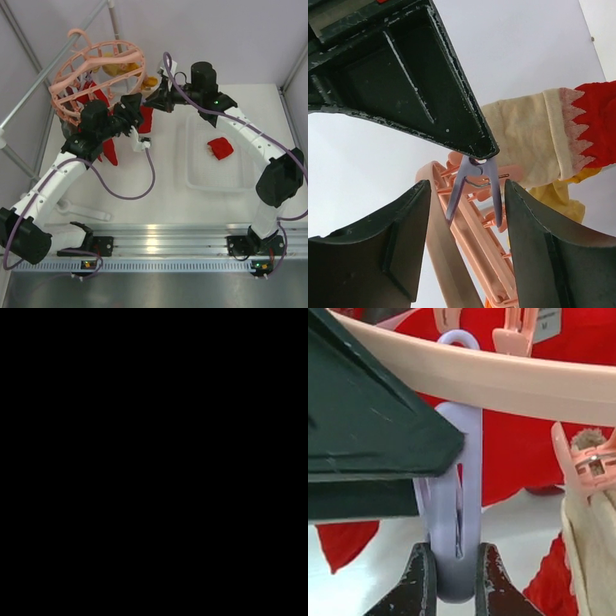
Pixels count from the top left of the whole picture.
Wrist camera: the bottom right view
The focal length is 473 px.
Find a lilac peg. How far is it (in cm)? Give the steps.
Pixel: (452, 507)
Opposite edges: (417, 501), (480, 502)
Span in the image = sqrt((480 - 417)^2 + (502 - 501)^2) = 63 px
Actual span ≈ 1.8 cm
Distance from the camera = focal length * actual span / span in the image = 473 * 1.8 / 63 = 13.5 cm
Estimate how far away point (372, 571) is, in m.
0.488
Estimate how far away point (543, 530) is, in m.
0.519
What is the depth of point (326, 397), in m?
0.115
